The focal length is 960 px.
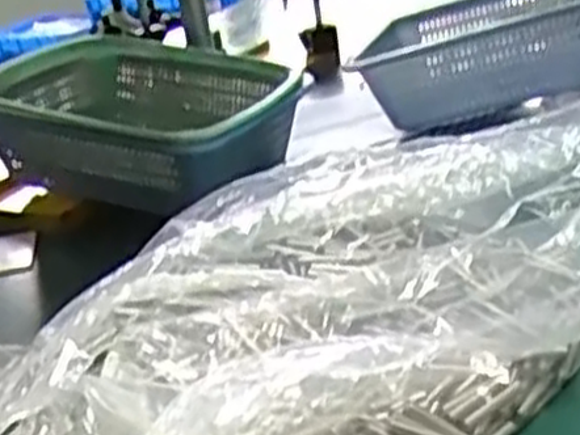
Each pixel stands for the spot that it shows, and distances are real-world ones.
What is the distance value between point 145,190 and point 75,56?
28.4 centimetres

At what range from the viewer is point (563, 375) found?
57.9 cm

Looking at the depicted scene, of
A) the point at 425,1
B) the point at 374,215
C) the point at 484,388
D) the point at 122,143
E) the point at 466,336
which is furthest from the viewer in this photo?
the point at 425,1

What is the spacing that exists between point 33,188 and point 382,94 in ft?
1.282

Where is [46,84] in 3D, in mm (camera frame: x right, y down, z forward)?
(-264, -144, 1070)

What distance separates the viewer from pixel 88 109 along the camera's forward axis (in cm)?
118.2

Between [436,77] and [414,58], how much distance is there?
33mm

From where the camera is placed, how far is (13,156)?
999 millimetres

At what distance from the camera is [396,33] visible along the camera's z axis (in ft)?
4.046

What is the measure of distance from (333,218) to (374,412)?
0.660ft

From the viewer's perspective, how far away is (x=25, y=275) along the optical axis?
92.0 cm

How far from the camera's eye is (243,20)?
2.723 meters

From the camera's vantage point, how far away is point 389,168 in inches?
27.17

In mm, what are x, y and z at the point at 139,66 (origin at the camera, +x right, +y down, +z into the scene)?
(-174, -175, 1137)

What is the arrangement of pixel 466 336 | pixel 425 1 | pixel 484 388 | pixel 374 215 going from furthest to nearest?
1. pixel 425 1
2. pixel 374 215
3. pixel 466 336
4. pixel 484 388

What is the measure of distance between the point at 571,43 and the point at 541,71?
0.135 feet

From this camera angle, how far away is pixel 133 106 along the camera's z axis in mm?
1167

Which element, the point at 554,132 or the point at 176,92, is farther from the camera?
the point at 176,92

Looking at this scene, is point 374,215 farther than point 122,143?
No

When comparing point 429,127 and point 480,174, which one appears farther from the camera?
point 429,127

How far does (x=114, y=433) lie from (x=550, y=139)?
0.382 meters

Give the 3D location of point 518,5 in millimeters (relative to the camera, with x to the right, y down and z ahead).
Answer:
(290, -268, 1213)

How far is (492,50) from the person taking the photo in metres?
1.014
